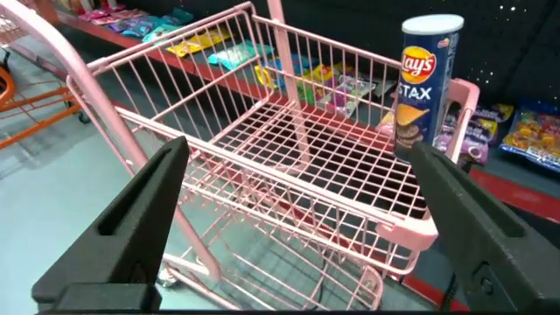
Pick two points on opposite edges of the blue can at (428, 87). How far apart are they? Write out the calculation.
Actual span ~ 6.3 cm
Endpoints: (398, 85), (447, 89)
Apparent span = sqrt((447 - 398)**2 + (89 - 85)**2) = 49 px
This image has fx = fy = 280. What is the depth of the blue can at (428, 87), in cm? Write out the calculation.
Distance = focal length * actual span / apparent span = 280 * 6.3 / 49 = 36.0 cm
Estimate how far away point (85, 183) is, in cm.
136.6
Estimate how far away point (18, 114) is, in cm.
173.8
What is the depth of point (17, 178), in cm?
140.0
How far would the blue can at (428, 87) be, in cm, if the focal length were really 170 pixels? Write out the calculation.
Distance = focal length * actual span / apparent span = 170 * 6.3 / 49 = 21.9 cm
